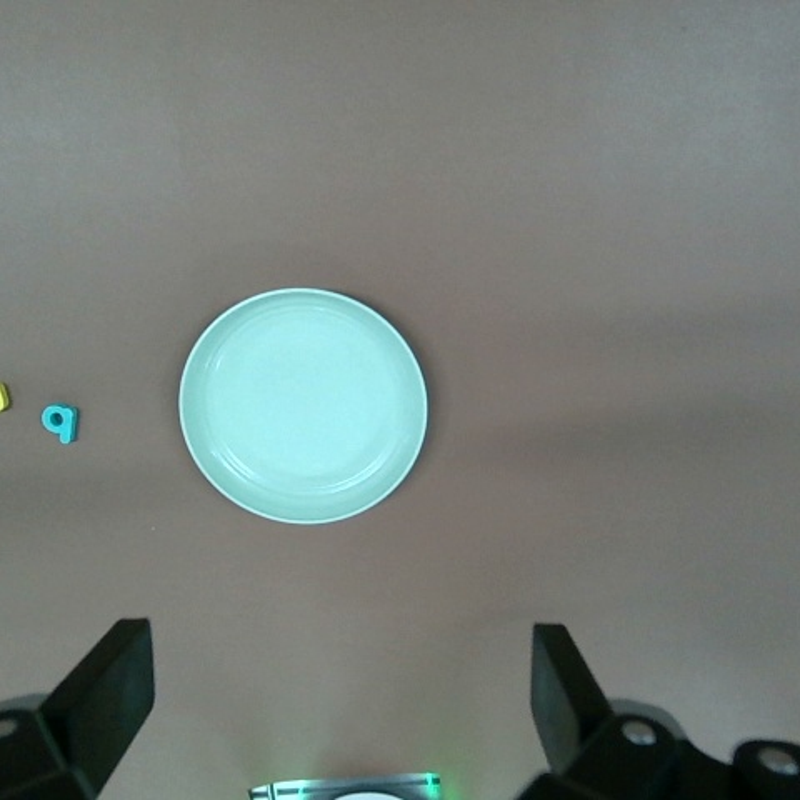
### Report the horizontal and vertical correction that brings the gripper in line with the sky-blue plate at (x=304, y=392). I need it in metres. Answer in JSON. Positive means left and down.
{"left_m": 0.057, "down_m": -0.025}

### Tell me the distance from the viewpoint to the sky-blue plate at (x=304, y=392). I need it in metres. Answer in JSON.
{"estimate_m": 0.535}

